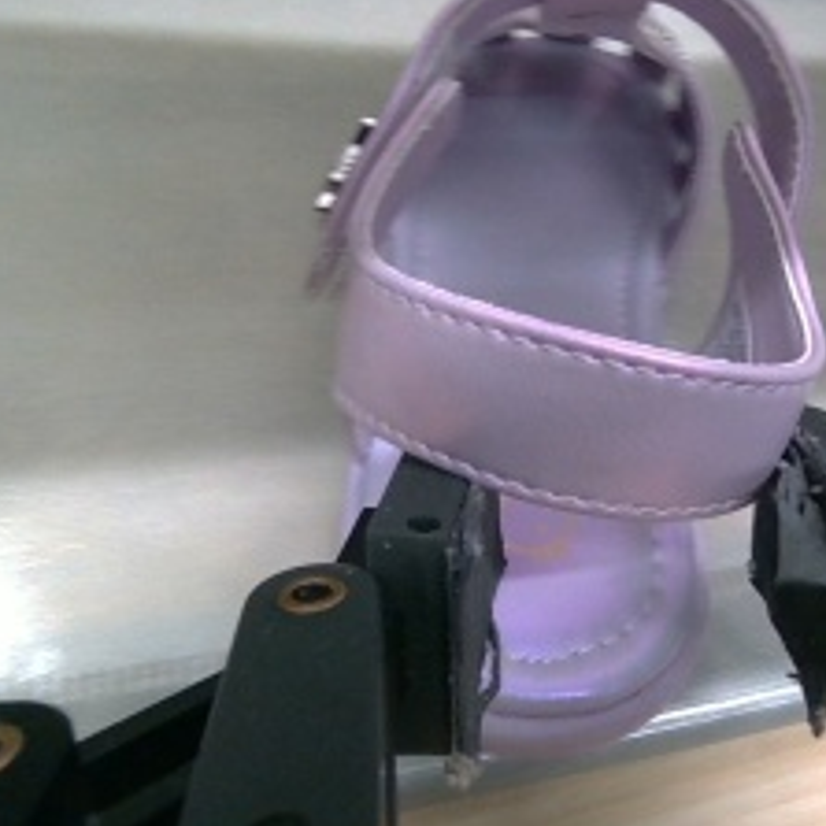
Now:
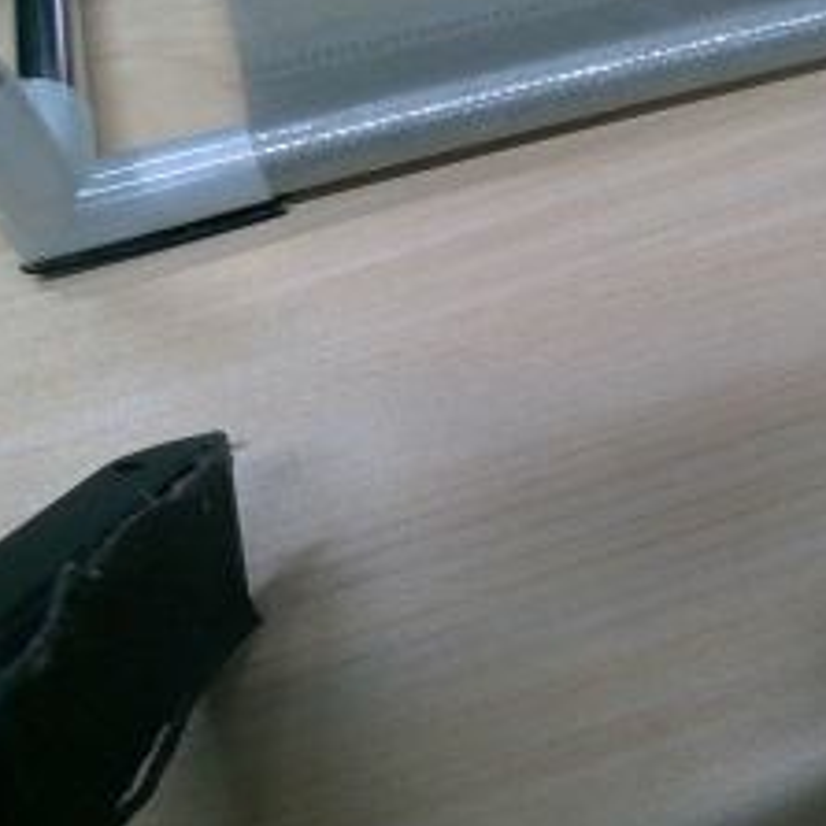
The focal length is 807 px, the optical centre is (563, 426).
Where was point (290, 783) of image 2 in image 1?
out of view
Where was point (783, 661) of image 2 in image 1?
out of view
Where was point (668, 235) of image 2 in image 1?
out of view
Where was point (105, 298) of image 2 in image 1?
out of view
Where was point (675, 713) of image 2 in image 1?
out of view
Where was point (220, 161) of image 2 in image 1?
out of view
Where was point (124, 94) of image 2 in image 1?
out of view
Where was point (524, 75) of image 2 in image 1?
out of view
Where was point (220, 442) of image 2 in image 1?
on the gripper
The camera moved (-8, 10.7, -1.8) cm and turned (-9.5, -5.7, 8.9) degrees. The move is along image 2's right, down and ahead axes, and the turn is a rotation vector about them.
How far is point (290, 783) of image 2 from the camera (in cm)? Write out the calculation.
Match in image 1: out of view, so can't triangulate
Estimated depth ≈ 9.1 cm
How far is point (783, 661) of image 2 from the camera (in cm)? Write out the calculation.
Match in image 1: out of view, so can't triangulate
Estimated depth ≈ 9.6 cm
